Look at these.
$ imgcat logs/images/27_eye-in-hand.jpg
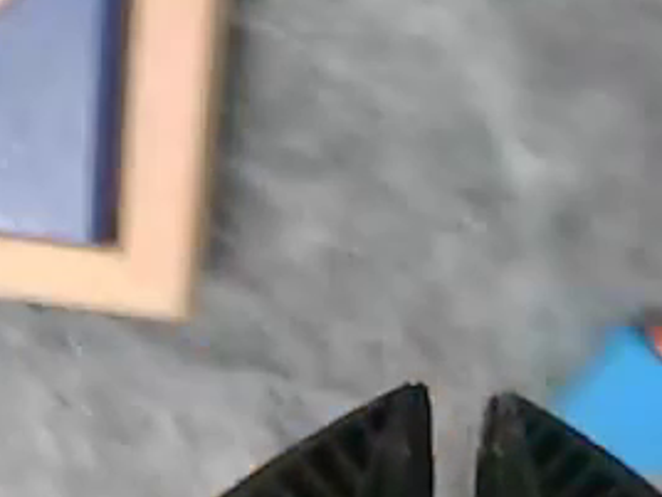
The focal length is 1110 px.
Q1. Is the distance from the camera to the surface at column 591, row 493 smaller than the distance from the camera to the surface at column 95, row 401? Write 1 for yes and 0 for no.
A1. 1

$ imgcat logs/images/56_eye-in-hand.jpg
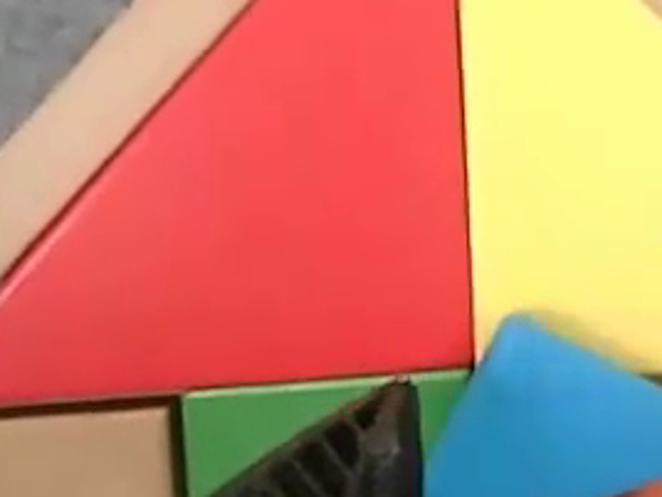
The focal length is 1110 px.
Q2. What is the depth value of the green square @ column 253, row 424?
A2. The camera sees the green square @ column 253, row 424 at a depth of 5 in.

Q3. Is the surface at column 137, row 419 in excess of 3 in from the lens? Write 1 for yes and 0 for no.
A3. 1

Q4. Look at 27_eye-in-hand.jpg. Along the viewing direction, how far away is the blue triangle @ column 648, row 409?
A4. From the lens, the blue triangle @ column 648, row 409 is about 7 in away.

